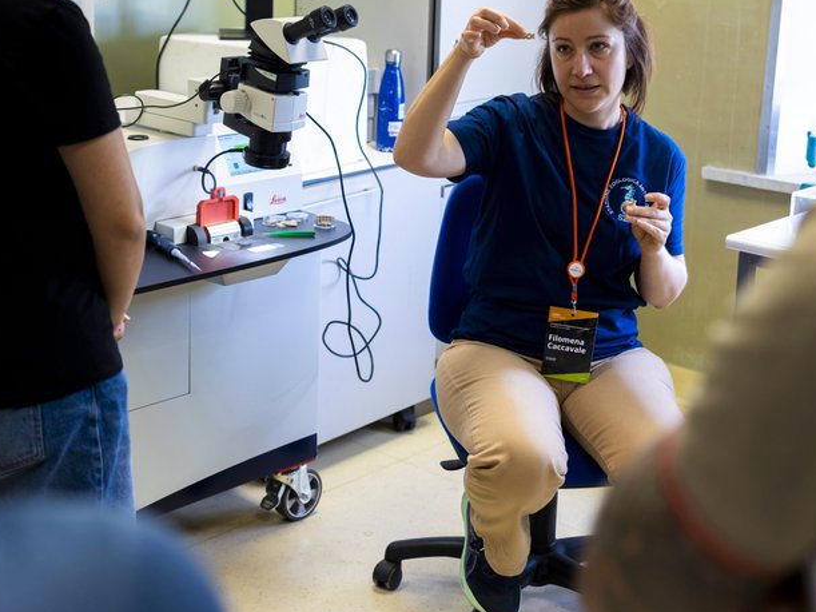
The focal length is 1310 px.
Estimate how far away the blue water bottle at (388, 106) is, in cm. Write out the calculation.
Edge pixels: (389, 49), (389, 152)
True size ≈ 28.0 cm
Apparent size = 152 - 49 = 103 px
Distance from the camera = focal length * true size / apparent size = 1310 * 28.0 / 103 = 356.1 cm
